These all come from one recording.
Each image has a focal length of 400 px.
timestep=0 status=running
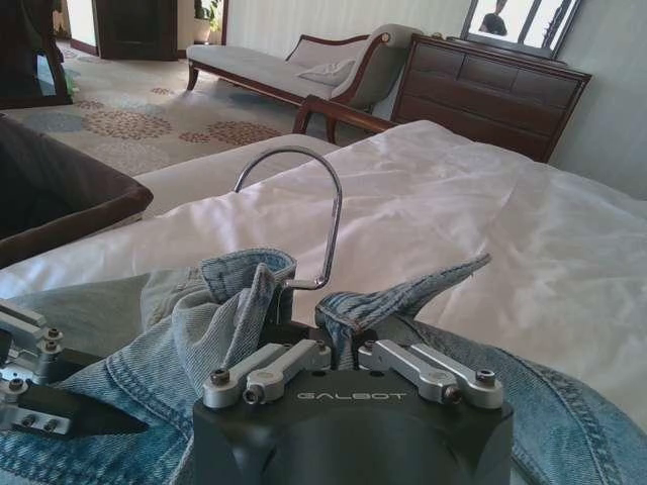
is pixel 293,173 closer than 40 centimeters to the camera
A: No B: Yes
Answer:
A
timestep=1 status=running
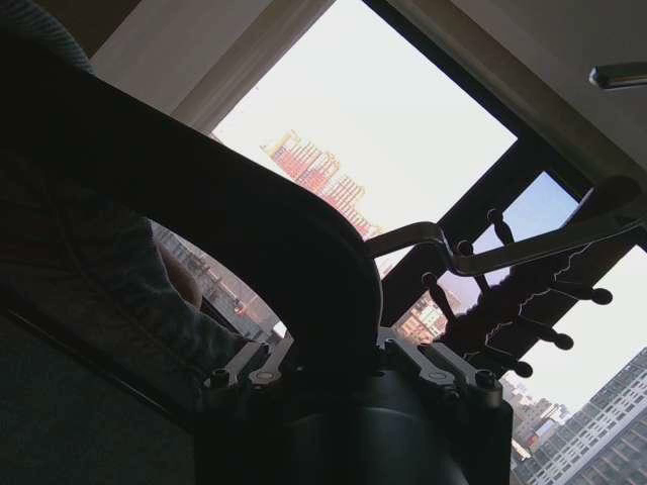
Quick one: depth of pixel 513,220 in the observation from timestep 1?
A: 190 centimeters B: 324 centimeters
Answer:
A
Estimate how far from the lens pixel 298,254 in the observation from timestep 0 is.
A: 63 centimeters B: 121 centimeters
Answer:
A
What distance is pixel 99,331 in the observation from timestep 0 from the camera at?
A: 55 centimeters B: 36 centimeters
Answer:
B
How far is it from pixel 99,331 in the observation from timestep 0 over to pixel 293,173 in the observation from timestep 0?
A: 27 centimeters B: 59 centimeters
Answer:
B
